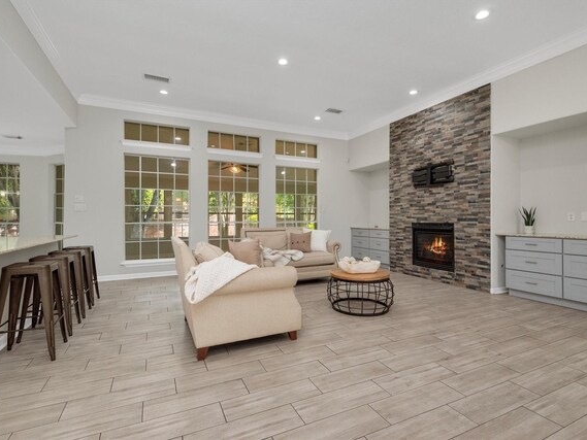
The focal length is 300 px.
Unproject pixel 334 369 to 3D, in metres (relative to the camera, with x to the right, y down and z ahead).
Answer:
(0.31, 1.10, 2.23)

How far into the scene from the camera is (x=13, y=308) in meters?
2.47

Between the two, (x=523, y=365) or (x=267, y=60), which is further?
(x=267, y=60)

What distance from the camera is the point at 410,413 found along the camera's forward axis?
172 centimetres

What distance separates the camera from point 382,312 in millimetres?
3465

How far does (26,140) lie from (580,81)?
9427mm

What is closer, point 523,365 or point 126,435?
point 126,435

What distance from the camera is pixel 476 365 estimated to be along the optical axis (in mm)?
2268

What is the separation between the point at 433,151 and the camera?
208 inches

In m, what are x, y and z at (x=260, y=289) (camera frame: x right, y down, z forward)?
(-0.28, 0.59, 2.60)

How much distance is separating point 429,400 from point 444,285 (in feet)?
11.5

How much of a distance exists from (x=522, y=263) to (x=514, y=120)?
1.97 meters

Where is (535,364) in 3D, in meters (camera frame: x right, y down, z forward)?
(1.84, 1.10, 2.28)

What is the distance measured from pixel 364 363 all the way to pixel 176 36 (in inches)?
156

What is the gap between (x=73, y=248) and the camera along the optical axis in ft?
12.9

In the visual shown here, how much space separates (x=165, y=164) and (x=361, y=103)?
395 cm

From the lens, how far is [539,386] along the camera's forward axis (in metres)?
1.97

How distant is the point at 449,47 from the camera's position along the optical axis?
3789mm

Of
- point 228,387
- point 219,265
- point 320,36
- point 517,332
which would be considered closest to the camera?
point 228,387

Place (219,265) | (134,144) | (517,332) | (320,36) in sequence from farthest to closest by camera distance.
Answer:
(134,144), (320,36), (517,332), (219,265)

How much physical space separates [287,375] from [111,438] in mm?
1064

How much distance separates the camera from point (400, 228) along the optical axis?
19.9 feet

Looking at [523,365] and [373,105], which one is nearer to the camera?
[523,365]
